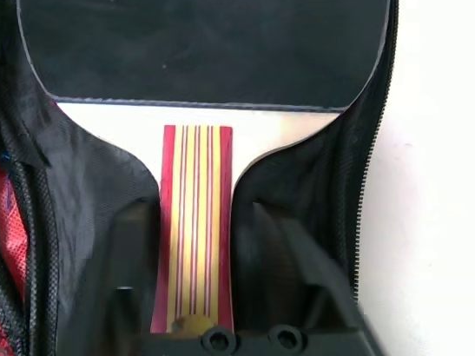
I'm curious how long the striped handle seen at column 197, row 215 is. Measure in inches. 2.6 inches.
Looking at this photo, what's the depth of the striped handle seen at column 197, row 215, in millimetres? 117 millimetres.
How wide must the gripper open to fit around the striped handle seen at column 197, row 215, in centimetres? 2.2 centimetres.
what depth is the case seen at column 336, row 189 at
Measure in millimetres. 128 millimetres.
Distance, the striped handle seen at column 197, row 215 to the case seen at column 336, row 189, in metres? 0.054 metres.
